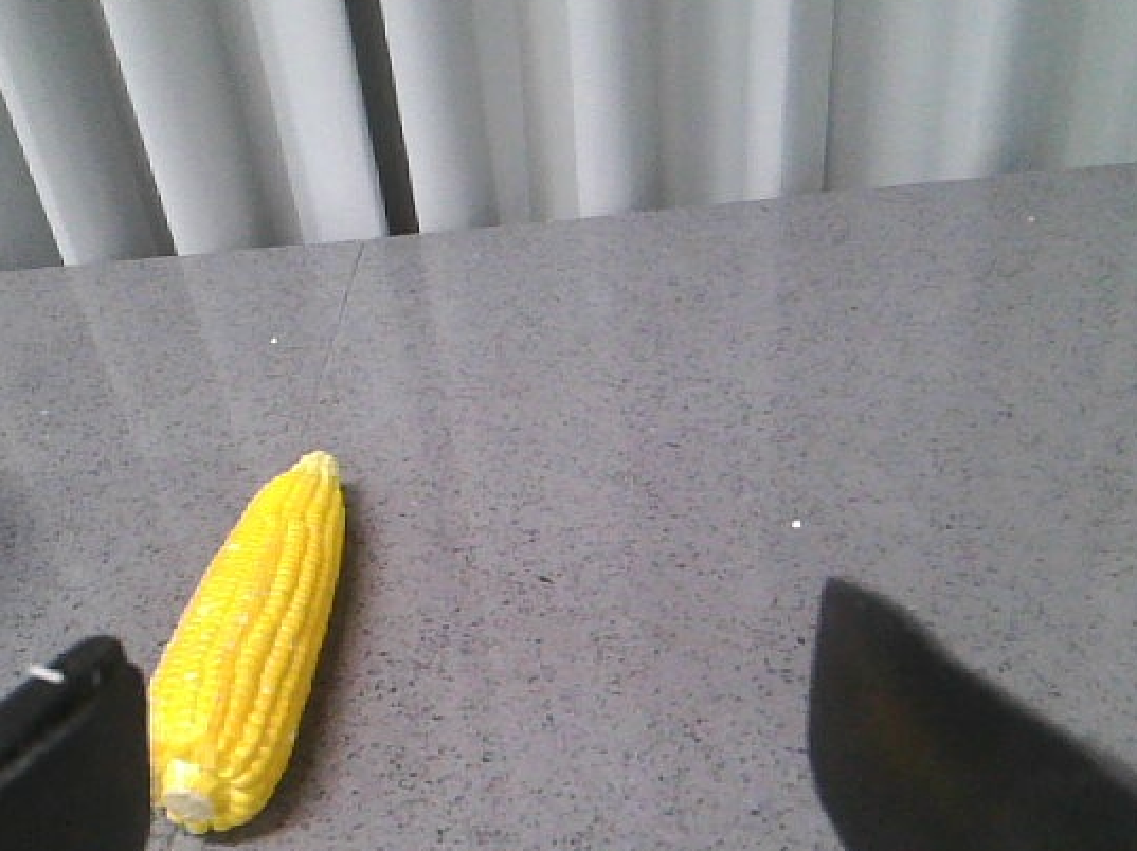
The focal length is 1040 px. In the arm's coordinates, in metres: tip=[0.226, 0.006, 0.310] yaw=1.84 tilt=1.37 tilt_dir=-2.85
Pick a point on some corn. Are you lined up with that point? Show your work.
Corn: at (250, 644)
Going straight down, the gripper lands: below the picture
Gap right in the picture: about -0.100 m
Gap up in the picture: about 0.174 m
Picture right, in the arm's axes = (cos(yaw), sin(yaw)) = (cos(1.84), sin(1.84)) = (-0.266, 0.964)
Picture up, in the arm's axes = (-sin(yaw), cos(yaw)) = (-0.964, -0.266)
Move = gap right * picture right + gap up * picture up = -0.100 * (-0.266, 0.964) + 0.174 * (-0.964, -0.266) = (-0.141, -0.143) m
Goal = tip + move = (0.226, 0.006) + (-0.141, -0.143) = (0.085, -0.137) m
Length of the move = sqrt((-0.141)^2 + (-0.143)^2) = 0.201 m
Lined up (within 0.02 m)? 0.201 >= 0.02, so no
